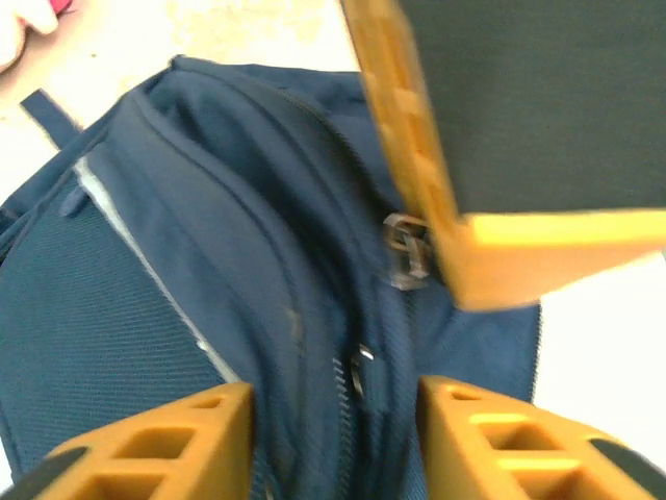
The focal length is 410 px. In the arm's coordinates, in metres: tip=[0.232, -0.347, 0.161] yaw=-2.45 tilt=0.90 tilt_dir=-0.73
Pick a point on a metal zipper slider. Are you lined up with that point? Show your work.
Metal zipper slider: at (406, 231)
Where the gripper would land if lowered vertically: (377, 418)
Gap right in the picture ≈ 0.019 m
Gap up in the picture ≈ 0.032 m
Picture right, in the arm's axes = (cos(yaw), sin(yaw)) = (cos(-2.45), sin(-2.45)) = (-0.770, -0.638)
Picture up, in the arm's axes = (-sin(yaw), cos(yaw)) = (0.638, -0.770)
Move = gap right × picture right + gap up × picture up = 0.019 × (-0.770, -0.638) + 0.032 × (0.638, -0.770) = (0.006, -0.037) m
Goal = tip + move = (0.232, -0.347) + (0.006, -0.037) = (0.238, -0.384) m
Distance to move = √(0.006² + (-0.037)²) = 0.037 m
Lined up (within 0.02 m)? 0.037 ≥ 0.02, so no
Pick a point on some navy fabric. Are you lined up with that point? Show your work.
Navy fabric: at (211, 205)
Where the gripper would land if lowered vertically: (377, 418)
Gap right in the picture ≈ -0.034 m
Gap up in the picture ≈ 0.051 m
Picture right, in the arm's axes = (cos(yaw), sin(yaw)) = (cos(-2.45), sin(-2.45)) = (-0.770, -0.638)
Picture up, in the arm's axes = (-sin(yaw), cos(yaw)) = (0.638, -0.770)
Move = gap right × picture right + gap up × picture up = -0.034 × (-0.770, -0.638) + 0.051 × (0.638, -0.770) = (0.059, -0.018) m
Goal = tip + move = (0.232, -0.347) + (0.059, -0.018) = (0.291, -0.365) m
Distance to move = √(0.059² + (-0.018)²) = 0.062 m
Lined up (within 0.02 m)? 0.062 ≥ 0.02, so no
